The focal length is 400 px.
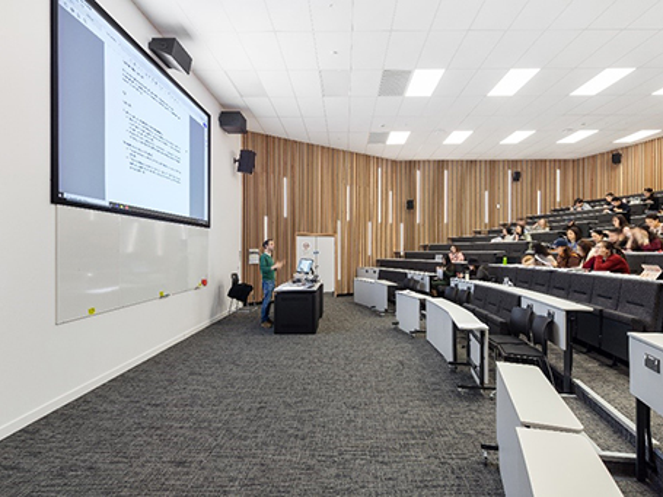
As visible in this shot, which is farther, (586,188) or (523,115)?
(586,188)

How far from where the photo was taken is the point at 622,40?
4608 millimetres

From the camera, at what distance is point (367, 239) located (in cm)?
1109

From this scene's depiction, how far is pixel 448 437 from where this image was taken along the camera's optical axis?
96.4 inches

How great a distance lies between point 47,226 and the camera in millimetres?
3255

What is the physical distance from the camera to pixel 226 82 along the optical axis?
6410 mm

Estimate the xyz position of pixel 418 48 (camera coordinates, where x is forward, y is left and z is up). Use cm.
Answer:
(511, -117, 262)

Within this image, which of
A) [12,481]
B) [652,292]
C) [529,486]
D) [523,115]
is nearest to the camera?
[529,486]

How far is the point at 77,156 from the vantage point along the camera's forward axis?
3.55 meters

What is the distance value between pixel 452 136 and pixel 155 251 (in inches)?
274

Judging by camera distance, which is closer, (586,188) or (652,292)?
(652,292)

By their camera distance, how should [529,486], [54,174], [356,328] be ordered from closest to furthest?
[529,486] < [54,174] < [356,328]

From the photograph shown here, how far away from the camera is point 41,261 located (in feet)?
10.5

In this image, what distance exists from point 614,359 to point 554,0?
374cm

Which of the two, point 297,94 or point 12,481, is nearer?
point 12,481

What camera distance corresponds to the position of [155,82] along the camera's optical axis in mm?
4816

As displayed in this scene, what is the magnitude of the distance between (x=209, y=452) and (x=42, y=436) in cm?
120

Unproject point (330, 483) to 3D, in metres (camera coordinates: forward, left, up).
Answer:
(2.07, 0.00, -1.21)

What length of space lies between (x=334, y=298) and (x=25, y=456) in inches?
306

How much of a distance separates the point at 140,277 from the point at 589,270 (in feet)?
16.4

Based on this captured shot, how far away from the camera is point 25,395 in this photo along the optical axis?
3.05 m

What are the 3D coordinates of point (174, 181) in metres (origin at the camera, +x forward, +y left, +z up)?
(5.22, 1.89, 0.82)

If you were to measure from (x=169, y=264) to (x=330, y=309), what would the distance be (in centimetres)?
385
